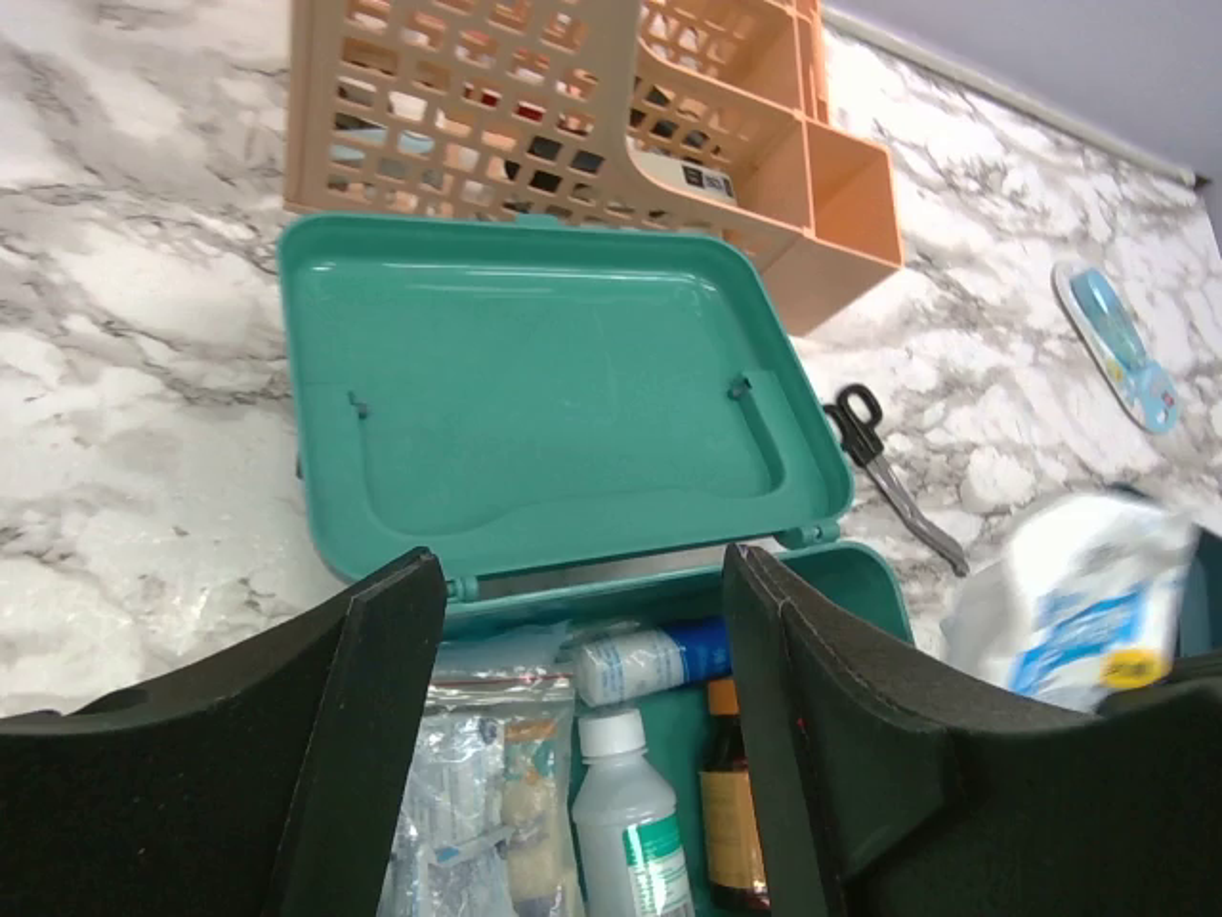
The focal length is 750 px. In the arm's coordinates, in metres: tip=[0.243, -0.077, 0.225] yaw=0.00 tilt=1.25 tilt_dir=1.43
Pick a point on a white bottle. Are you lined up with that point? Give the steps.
White bottle: pixel (621, 824)
Where the gripper would land if lowered vertically: (474, 624)
Offset right in the image ≈ 0.083 m
Offset up in the image ≈ -0.066 m
Image right, in the arm's axes = (cos(yaw), sin(yaw)) = (cos(0.00), sin(0.00)) = (1.000, 0.000)
Image up, in the arm's axes = (-sin(yaw), cos(yaw)) = (0.000, 1.000)
Move = offset right · image right + offset up · image up = 0.083 · (1.000, 0.000) + (-0.066) · (0.000, 1.000) = (0.083, -0.066) m
Goal = tip + move = (0.243, -0.077) + (0.083, -0.066) = (0.326, -0.143) m
Distance to move = √(0.083² + (-0.066)²) = 0.106 m
Lined up (within 0.02 m)? 0.106 ≥ 0.02, so no
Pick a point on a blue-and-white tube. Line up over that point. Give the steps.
Blue-and-white tube: pixel (659, 660)
Where the gripper would land if lowered vertically: (474, 624)
Offset right in the image ≈ 0.107 m
Offset up in the image ≈ 0.001 m
Image right, in the arm's axes = (cos(yaw), sin(yaw)) = (cos(0.00), sin(0.00)) = (1.000, 0.000)
Image up, in the arm's axes = (-sin(yaw), cos(yaw)) = (0.000, 1.000)
Move = offset right · image right + offset up · image up = 0.107 · (1.000, 0.000) + 0.001 · (0.000, 1.000) = (0.107, 0.001) m
Goal = tip + move = (0.243, -0.077) + (0.107, 0.001) = (0.350, -0.076) m
Distance to move = √(0.107² + 0.001²) = 0.107 m
Lined up before the move (within 0.02 m)? 0.107 ≥ 0.02, so no
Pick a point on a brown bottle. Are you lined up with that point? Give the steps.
Brown bottle: pixel (726, 805)
Where the gripper would land if lowered vertically: (474, 624)
Offset right in the image ≈ 0.139 m
Offset up in the image ≈ -0.062 m
Image right, in the arm's axes = (cos(yaw), sin(yaw)) = (cos(0.00), sin(0.00)) = (1.000, 0.000)
Image up, in the arm's axes = (-sin(yaw), cos(yaw)) = (0.000, 1.000)
Move = offset right · image right + offset up · image up = 0.139 · (1.000, 0.000) + (-0.062) · (0.000, 1.000) = (0.139, -0.062) m
Goal = tip + move = (0.243, -0.077) + (0.139, -0.062) = (0.382, -0.139) m
Distance to move = √(0.139² + (-0.062)²) = 0.152 m
Lined up (within 0.02 m)? 0.152 ≥ 0.02, so no
